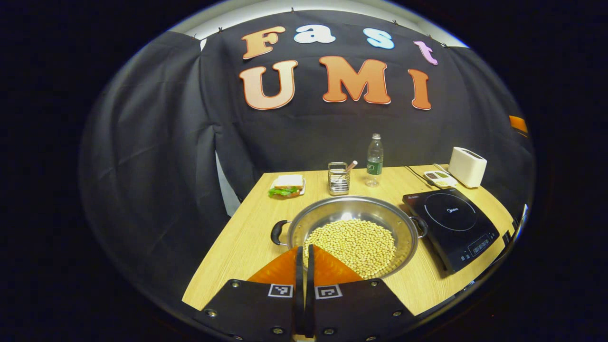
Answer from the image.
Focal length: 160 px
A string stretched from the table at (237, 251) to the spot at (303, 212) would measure 21.0 centimeters.
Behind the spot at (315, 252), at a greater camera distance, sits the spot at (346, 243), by 18.9 centimeters.
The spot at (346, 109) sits 68.5 centimeters from the camera.
